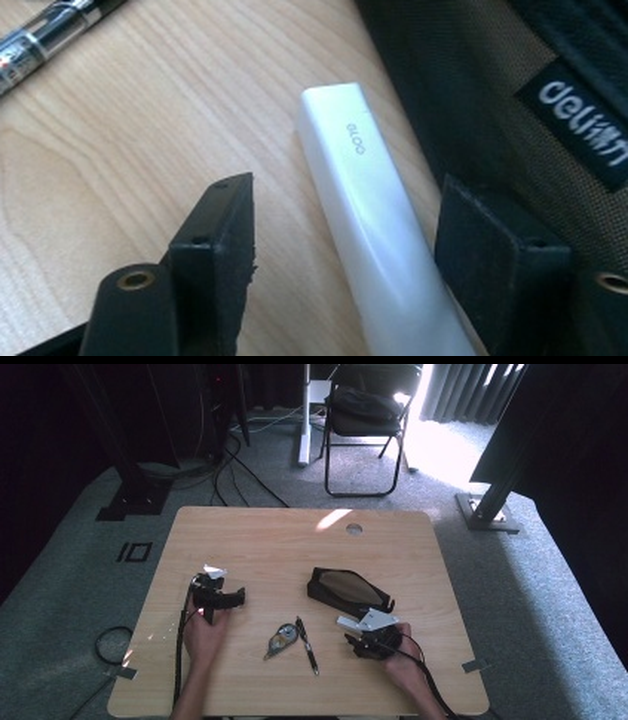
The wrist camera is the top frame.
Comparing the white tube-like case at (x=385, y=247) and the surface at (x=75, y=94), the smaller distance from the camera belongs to the white tube-like case at (x=385, y=247).
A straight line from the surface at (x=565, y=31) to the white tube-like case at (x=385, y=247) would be 6.0 cm long.
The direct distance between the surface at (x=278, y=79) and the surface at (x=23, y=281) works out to 10.0 cm.
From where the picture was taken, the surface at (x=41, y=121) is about 12.6 cm away.
